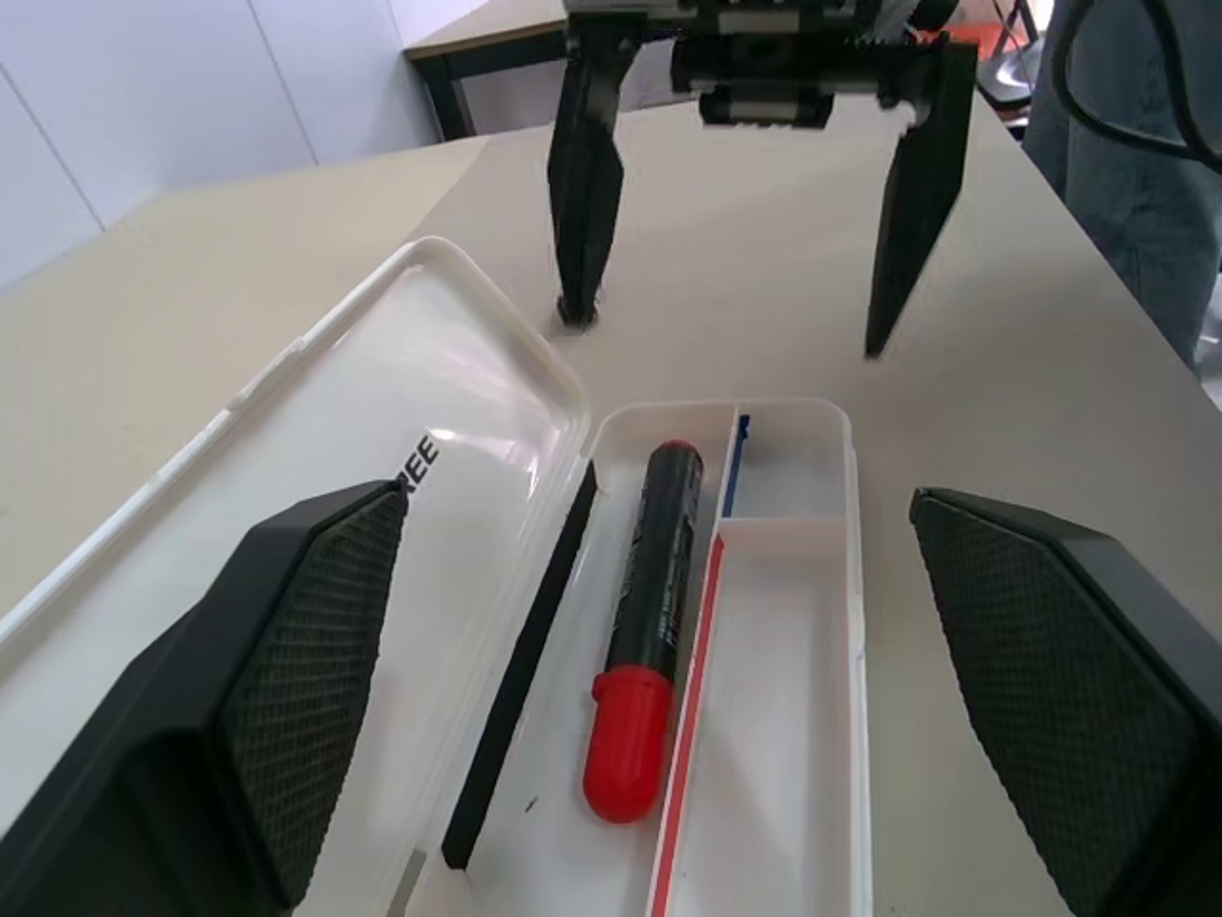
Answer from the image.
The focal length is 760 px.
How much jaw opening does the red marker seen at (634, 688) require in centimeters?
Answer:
1.6
